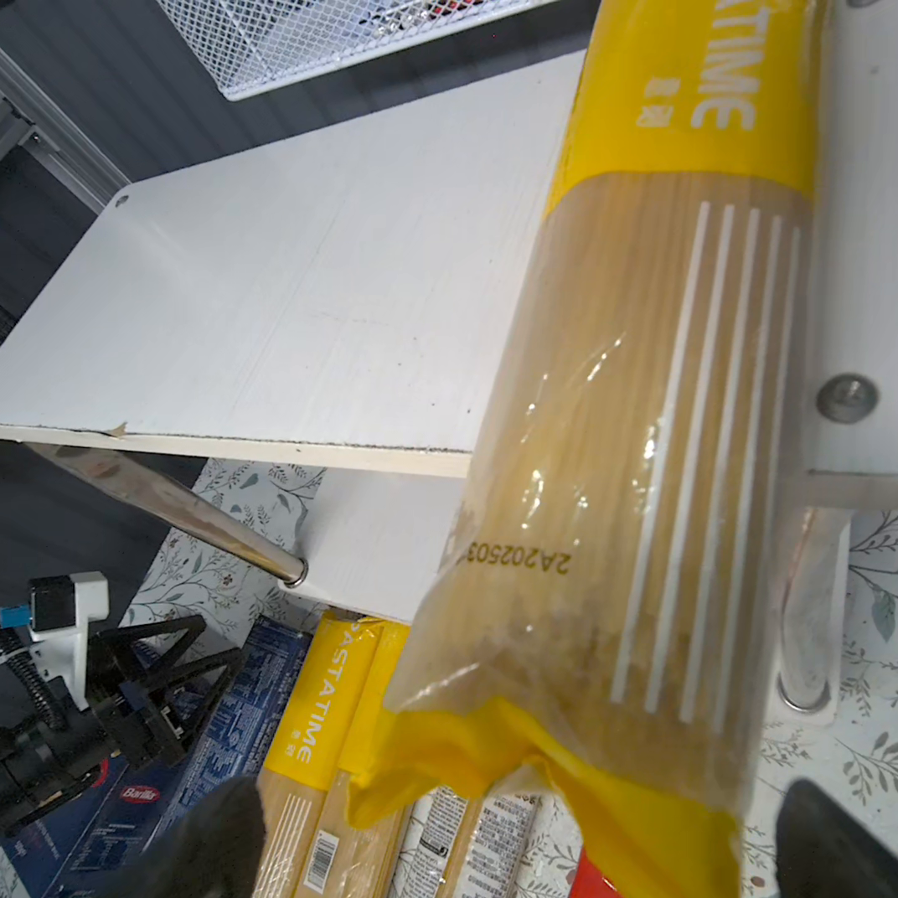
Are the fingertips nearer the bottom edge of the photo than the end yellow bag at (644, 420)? yes
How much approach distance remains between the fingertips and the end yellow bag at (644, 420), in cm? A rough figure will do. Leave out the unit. 4
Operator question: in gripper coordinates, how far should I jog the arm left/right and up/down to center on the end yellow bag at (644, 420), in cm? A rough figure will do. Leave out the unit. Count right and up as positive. (2, 5)
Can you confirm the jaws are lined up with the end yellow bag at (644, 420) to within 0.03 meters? no
